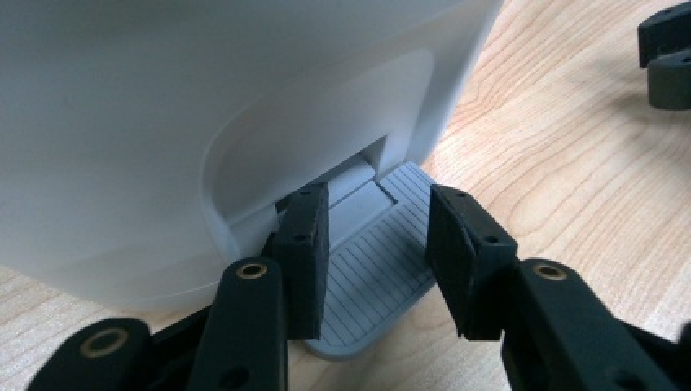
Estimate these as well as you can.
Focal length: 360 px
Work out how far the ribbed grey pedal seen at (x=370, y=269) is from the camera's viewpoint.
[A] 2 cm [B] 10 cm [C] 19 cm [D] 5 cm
[B] 10 cm
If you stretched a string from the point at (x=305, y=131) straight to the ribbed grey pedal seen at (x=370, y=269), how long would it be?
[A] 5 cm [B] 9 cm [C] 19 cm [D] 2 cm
[A] 5 cm
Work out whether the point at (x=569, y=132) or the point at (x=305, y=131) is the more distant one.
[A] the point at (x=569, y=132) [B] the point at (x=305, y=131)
[A] the point at (x=569, y=132)
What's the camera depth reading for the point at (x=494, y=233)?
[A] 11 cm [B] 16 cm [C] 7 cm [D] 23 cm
[C] 7 cm
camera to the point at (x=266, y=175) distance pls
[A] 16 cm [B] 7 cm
[B] 7 cm
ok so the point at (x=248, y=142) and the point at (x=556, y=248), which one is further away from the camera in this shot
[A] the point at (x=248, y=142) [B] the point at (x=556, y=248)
[B] the point at (x=556, y=248)
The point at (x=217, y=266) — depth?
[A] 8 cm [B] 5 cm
[A] 8 cm
